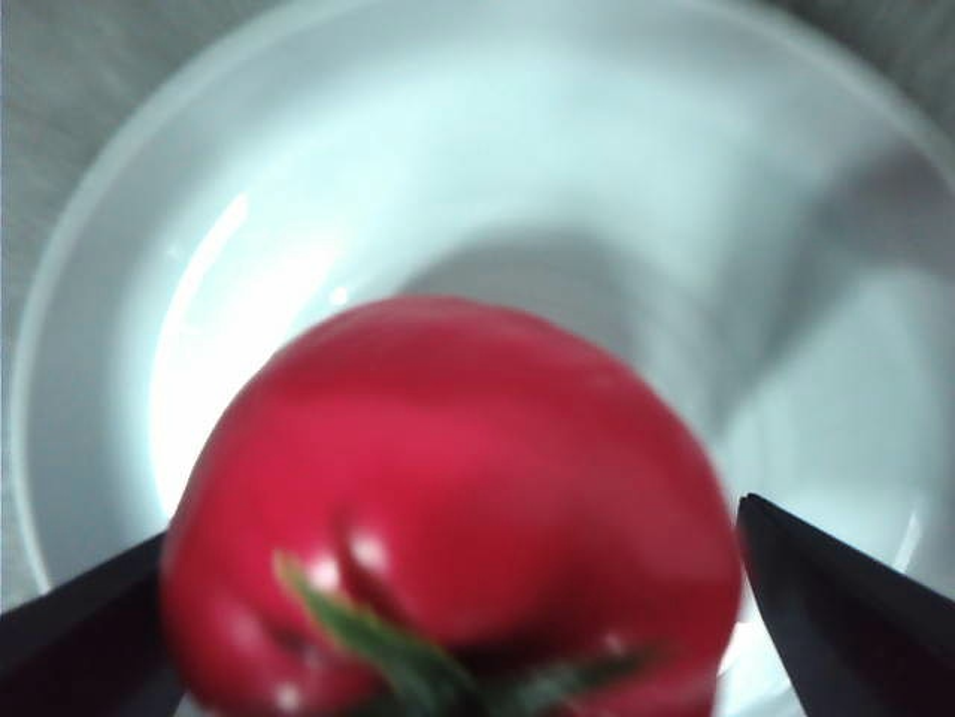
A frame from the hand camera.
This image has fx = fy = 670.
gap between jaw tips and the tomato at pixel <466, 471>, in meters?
0.055 m
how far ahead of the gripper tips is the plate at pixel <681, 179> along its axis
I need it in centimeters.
1.9 cm
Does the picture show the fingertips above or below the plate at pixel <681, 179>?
below
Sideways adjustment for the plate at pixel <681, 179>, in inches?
1.3 in right
